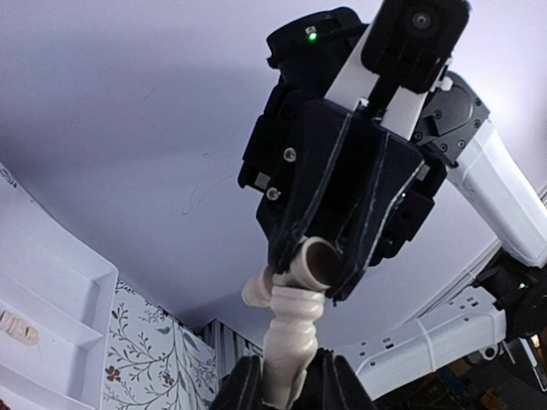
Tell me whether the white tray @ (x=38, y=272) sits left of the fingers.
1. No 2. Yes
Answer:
2
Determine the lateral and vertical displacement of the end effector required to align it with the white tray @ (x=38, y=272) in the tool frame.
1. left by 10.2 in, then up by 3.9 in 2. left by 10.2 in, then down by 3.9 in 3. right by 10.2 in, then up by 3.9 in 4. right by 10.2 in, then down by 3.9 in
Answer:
2
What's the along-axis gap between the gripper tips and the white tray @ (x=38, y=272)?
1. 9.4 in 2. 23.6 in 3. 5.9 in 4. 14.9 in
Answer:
3
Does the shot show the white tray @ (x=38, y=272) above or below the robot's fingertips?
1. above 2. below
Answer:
1
